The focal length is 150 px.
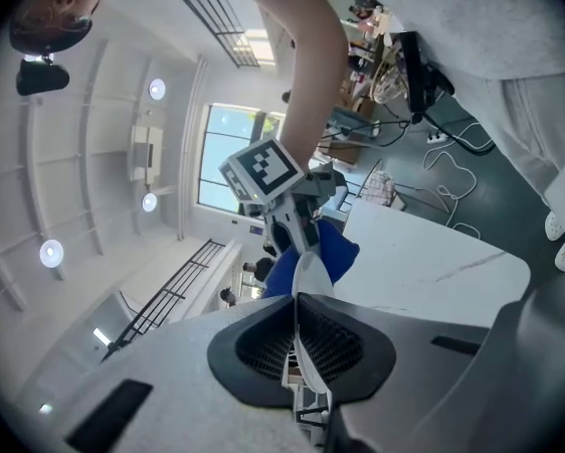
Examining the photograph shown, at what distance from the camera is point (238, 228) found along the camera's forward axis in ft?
17.827

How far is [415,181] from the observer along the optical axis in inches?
45.71

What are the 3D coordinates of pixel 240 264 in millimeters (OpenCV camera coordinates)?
(-1610, 1460, 5746)

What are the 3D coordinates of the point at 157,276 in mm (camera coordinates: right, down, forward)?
(-3545, 1435, 3594)

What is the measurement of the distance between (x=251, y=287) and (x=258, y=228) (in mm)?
2441

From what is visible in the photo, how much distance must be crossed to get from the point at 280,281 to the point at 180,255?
18.508ft

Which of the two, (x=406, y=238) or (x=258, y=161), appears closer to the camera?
(x=258, y=161)

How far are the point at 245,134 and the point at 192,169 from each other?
2.223m

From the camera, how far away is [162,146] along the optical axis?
4.029 metres

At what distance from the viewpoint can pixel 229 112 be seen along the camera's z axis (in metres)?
4.124

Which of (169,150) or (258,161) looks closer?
(258,161)

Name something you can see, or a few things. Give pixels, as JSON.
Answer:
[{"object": "plate", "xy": [305, 275]}]

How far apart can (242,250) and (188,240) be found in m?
2.157

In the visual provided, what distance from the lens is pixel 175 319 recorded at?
2.543 m

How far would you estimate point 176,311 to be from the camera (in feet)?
8.899

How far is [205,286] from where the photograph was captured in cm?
360.3

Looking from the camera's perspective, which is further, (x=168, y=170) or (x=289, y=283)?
(x=168, y=170)

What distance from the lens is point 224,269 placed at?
4.320 m
